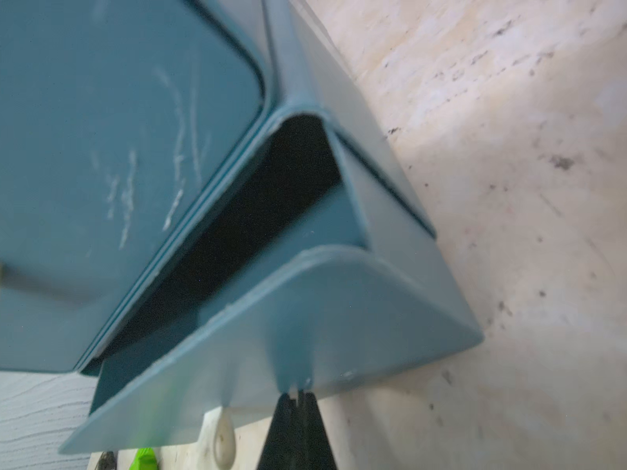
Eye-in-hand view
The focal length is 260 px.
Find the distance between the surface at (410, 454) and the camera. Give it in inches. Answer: Approximately 3 in.
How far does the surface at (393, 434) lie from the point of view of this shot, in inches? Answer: Approximately 3 in.
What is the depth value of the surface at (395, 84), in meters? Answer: Approximately 0.15 m.
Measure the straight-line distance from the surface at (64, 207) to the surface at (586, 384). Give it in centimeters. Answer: Approximately 13 cm.
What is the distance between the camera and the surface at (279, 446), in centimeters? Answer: Approximately 7 cm.
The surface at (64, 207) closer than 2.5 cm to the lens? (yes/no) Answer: No.
